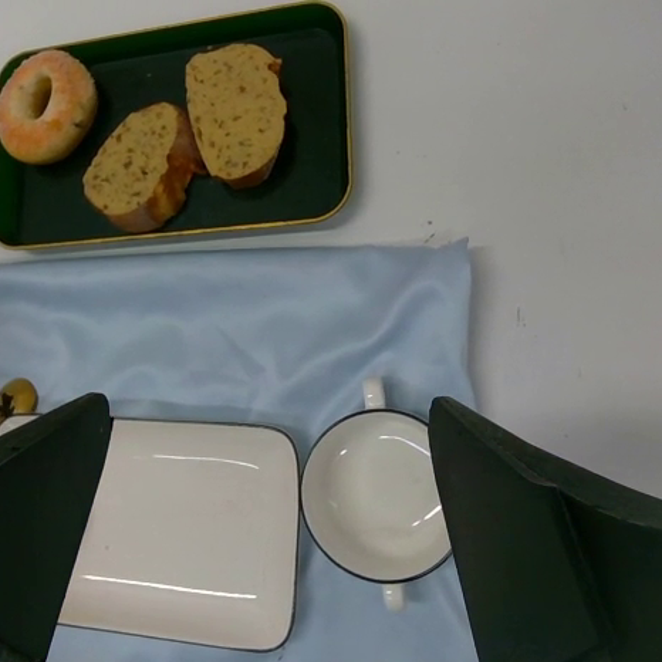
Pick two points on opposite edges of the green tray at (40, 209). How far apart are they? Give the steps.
Physical span ≈ 17.9 cm
Edge pixels: (160, 28), (177, 236)
Span in the image = √((177 − 160)² + (236 − 28)²) = 209 px
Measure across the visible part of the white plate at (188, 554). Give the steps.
Physical span ≈ 15.2 cm
Edge pixels: (173, 639), (204, 424)
Span in the image = √((204 − 173)² + (639 − 424)²) = 217 px
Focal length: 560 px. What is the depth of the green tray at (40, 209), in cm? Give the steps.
Depth = focal length × physical span / span in the image = 560 × 17.9 / 209 = 48.0 cm
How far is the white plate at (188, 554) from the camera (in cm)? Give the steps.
Depth = focal length × physical span / span in the image = 560 × 15.2 / 217 = 39.2 cm
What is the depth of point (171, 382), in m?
0.438
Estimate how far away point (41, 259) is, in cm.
48.1
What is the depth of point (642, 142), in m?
0.386
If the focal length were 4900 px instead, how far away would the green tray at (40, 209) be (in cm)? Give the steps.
Depth = focal length × physical span / span in the image = 4900 × 17.9 / 209 = 419.7 cm
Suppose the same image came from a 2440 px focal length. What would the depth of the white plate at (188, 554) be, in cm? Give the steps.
Depth = focal length × physical span / span in the image = 2440 × 15.2 / 217 = 170.9 cm
